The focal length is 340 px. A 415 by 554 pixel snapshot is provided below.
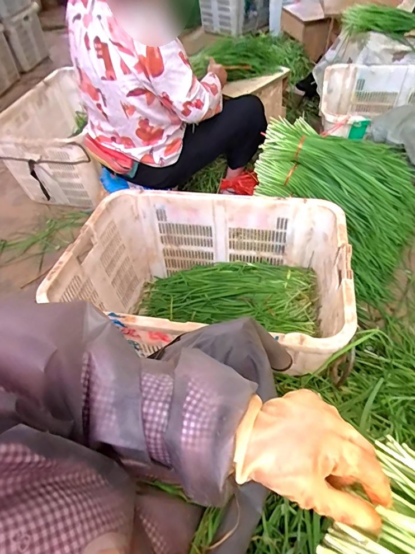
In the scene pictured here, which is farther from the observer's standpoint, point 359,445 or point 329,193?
point 329,193

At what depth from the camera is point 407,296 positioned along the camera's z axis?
3.772 ft

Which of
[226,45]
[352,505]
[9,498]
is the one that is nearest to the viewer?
[9,498]

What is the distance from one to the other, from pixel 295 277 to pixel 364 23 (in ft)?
3.850

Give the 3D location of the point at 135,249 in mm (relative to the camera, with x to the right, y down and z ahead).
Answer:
(-239, -92, 1143)

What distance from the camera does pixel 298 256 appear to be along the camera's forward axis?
105.8 cm

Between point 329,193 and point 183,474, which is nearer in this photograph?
point 183,474

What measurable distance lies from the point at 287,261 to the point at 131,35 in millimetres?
729

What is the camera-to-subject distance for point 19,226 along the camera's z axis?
1.519 meters

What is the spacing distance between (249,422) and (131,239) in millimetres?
887

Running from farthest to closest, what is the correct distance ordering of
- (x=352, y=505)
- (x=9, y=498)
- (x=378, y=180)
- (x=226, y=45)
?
(x=226, y=45) → (x=378, y=180) → (x=352, y=505) → (x=9, y=498)

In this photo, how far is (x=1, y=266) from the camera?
1.422 meters

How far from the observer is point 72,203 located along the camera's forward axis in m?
1.537

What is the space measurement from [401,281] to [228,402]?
42.47 inches

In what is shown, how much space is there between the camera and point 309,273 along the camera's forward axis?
3.471 ft

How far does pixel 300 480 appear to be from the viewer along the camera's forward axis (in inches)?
10.83

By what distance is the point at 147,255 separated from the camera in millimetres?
1183

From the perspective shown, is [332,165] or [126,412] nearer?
[126,412]

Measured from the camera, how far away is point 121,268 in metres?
1.116

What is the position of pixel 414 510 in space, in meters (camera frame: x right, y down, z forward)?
(0.178, 0.201, 0.295)

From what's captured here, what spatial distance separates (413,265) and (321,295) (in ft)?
1.647

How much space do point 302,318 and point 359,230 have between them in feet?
1.133

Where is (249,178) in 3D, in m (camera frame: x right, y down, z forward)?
(0.174, -0.405, 1.418)
